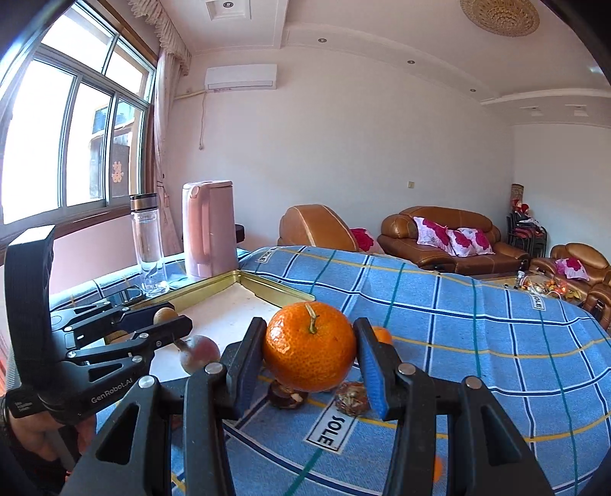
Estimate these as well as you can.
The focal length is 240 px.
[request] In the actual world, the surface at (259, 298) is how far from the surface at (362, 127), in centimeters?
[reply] 265.3 centimeters
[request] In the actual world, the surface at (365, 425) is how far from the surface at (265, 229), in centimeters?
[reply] 252.2 centimeters
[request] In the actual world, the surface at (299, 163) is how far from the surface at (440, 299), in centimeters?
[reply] 237.8 centimeters
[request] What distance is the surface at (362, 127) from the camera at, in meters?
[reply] 2.368 meters
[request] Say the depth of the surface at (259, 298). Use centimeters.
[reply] 42.2 centimeters
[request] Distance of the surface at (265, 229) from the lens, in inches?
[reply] 101.8 inches
